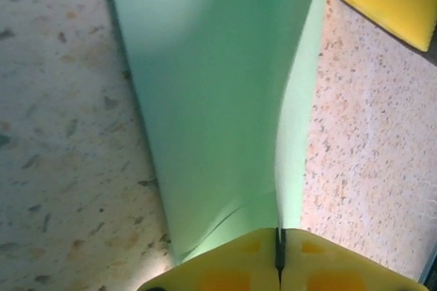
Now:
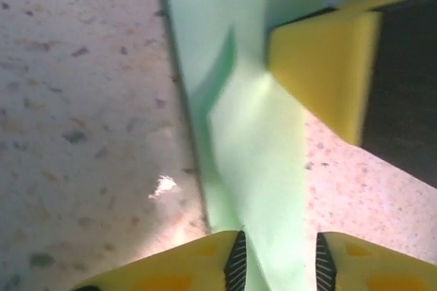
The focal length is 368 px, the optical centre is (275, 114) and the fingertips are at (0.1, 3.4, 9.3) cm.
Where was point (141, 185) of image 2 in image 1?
[86, 200]
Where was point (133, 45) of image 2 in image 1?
[74, 32]
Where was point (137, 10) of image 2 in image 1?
out of view
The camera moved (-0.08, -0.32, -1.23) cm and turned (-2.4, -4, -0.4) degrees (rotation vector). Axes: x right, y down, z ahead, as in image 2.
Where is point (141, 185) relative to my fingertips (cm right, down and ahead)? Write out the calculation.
In image 1: (86, 200)
Lens distortion: small
Without the rotation = (86, 200) rotated by (2.4, 4, 0.4) degrees = (118, 180)
Parallax in x = 118 − 141 = -23 px
Pixels from centre = 118 − 275 = -157 px
Depth = (focal length × move right − pixels from centre × move ahead) ÷ parallax = (368 × (-0.08) − (-157) × (-1.23)) ÷ (-23) = (-29.44 − 193.11) ÷ (-23) = -222.55 ÷ (-23) = 9.7 cm
Right of the camera = (x − centre x) × depth ÷ focal length = (141 − 275) × 9.7 ÷ 368 = -3.5 cm
Down from the camera = (y − centre y) × depth ÷ focal length = (185 − 114) × 9.7 ÷ 368 = 1.9 cm
Offset = (right, down, depth) − fingertips = (-3.5, 1.9, 9.7) − (0.1, 3.4, 9.3) = (-3.6, -1.5, 0.4) cm
Would the fingertips close on that exact spot? maybe
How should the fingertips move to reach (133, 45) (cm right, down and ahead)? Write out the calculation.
In image 1: (74, 32)
Lens distortion: small
Without the rotation = (74, 32) rotated by (2.4, 4, 0.4) degrees = (105, 18)
Parallax in x = 105 − 133 = -28 px
Pixels from centre = 105 − 275 = -170 px
Depth = (focal length × move right − pixels from centre × move ahead) ÷ parallax = (368 × (-0.08) − (-170) × (-1.23)) ÷ (-28) = (-29.44 − 209.1) ÷ (-28) = -238.54 ÷ (-28) = 8.5 cm
Right of the camera = (x − centre x) × depth ÷ focal length = (133 − 275) × 8.5 ÷ 368 = -3.3 cm
Down from the camera = (y − centre y) × depth ÷ focal length = (45 − 114) × 8.5 ÷ 368 = -1.6 cm
Offset = (right, down, depth) − fingertips = (-3.3, -1.6, 8.5) − (0.1, 3.4, 9.3) = (-3.4, -5.0, -0.8) cm
Would the fingertips close on that exact spot? no
